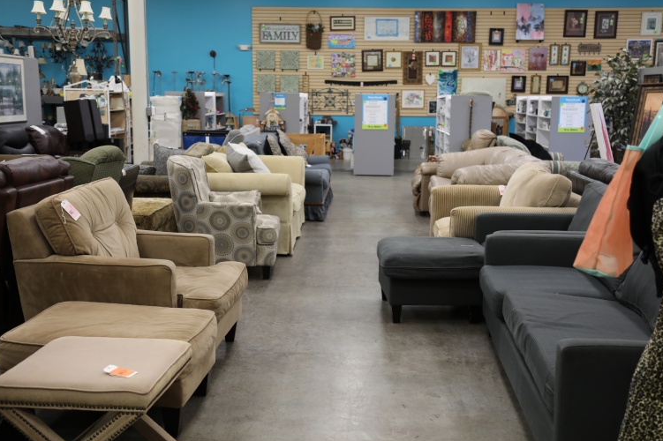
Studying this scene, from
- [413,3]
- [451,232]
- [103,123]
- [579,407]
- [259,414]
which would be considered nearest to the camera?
[579,407]

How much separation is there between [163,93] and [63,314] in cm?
1255

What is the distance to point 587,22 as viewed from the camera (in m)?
14.4

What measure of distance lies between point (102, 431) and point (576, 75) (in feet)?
47.0

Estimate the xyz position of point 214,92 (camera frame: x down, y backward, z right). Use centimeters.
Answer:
(-269, -1398, -244)

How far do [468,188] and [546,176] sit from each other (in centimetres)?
92

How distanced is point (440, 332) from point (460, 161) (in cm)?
376

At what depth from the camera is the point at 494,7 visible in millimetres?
14403

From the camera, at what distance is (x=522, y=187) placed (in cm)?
482

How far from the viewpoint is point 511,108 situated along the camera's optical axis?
14596mm

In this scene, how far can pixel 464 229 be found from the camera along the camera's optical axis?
464cm

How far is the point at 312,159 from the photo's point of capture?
362 inches

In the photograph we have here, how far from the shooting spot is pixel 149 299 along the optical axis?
10.1 ft

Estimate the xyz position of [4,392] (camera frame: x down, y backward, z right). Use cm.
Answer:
(54, -211, -103)

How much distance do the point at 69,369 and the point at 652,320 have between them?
2288 mm

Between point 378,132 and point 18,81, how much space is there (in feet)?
19.5

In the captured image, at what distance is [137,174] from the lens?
15.1ft

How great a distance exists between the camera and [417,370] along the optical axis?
3530 millimetres

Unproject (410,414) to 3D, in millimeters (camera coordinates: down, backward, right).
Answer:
(880, -3023, 355)

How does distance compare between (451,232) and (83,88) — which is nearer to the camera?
(451,232)

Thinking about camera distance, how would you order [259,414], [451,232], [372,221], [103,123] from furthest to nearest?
[103,123] > [372,221] > [451,232] > [259,414]

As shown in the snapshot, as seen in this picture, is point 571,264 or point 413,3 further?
point 413,3
